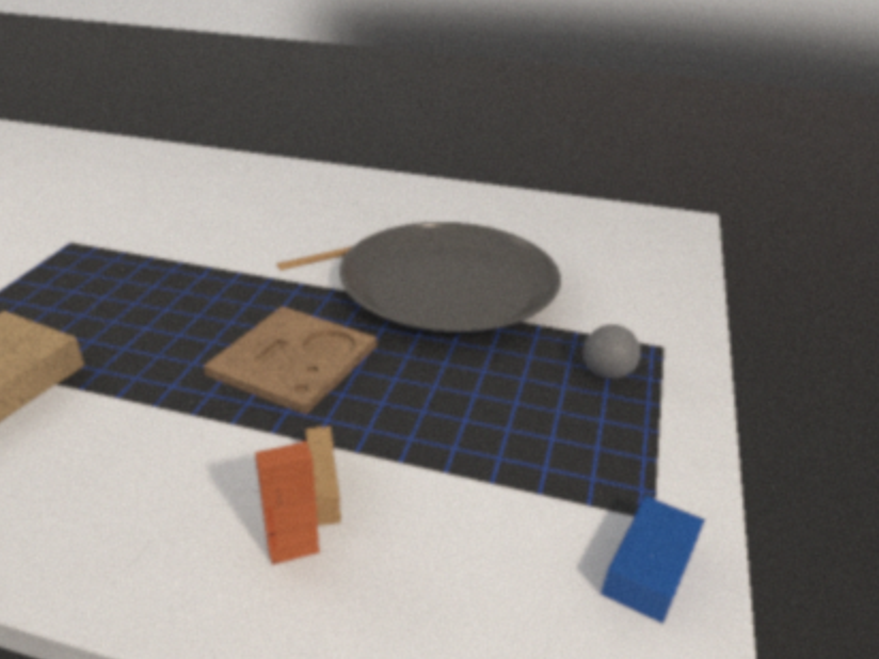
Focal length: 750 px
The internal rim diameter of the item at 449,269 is 19.2 cm.
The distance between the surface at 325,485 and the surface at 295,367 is 14.8 cm.
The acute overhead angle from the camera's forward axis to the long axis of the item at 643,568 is 28°.
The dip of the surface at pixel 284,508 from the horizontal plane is 90°.
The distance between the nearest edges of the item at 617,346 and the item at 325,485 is 21.2 cm.
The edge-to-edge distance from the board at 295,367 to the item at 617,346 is 16.6 cm.
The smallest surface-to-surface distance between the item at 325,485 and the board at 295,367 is 4.5 cm.
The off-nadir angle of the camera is 57°.
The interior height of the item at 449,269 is 1.6 cm.
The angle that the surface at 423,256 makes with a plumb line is 88°.
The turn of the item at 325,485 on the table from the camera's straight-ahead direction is 14°.
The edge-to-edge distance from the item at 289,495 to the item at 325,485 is 0.8 cm.
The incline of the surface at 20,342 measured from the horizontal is 0°.
